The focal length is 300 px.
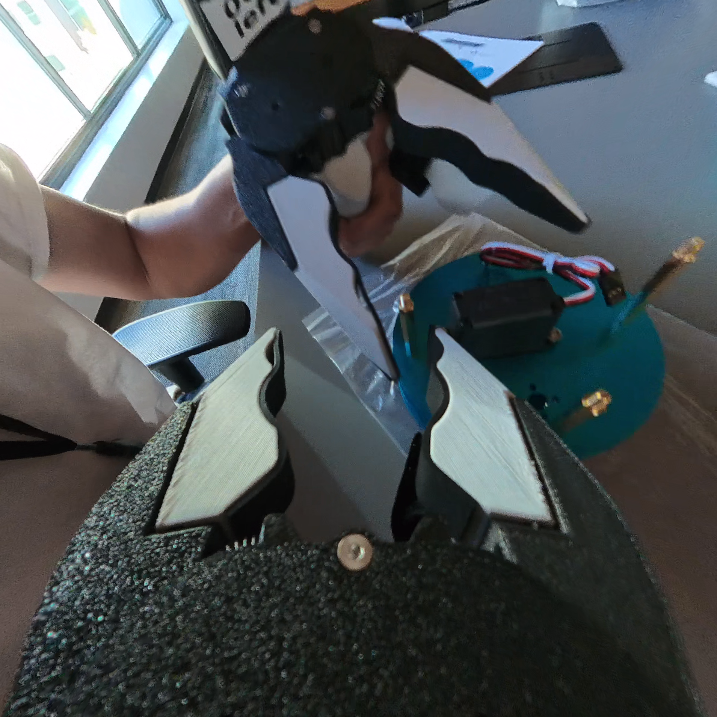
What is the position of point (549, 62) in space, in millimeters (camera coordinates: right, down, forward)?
(220, -340, 348)

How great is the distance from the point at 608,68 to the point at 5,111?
2.629 meters

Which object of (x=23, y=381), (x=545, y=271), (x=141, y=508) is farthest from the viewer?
(x=23, y=381)

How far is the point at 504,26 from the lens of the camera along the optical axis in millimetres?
420

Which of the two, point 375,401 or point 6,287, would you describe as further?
point 6,287

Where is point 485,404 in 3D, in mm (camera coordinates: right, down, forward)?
(37, 13, 88)

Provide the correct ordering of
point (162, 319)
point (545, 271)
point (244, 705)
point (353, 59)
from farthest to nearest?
1. point (162, 319)
2. point (545, 271)
3. point (353, 59)
4. point (244, 705)

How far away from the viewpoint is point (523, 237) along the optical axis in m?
0.236

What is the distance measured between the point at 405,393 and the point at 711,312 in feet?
0.617

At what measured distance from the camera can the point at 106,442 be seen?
26.4 cm

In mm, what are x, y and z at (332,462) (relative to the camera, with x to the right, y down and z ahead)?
(-16, 63, 184)

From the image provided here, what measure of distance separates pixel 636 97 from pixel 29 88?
2.861 meters

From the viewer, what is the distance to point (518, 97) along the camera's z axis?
1.086ft

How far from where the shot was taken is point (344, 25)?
0.136 m

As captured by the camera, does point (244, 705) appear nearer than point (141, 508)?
Yes

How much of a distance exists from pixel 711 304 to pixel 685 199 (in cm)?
9.6

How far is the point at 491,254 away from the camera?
6.41 inches

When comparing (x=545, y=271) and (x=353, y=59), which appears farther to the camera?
(x=545, y=271)

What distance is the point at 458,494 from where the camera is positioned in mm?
65

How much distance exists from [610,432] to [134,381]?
15.35 inches

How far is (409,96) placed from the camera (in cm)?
13.3

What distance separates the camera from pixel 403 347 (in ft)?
0.541

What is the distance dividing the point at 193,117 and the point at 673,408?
3701mm
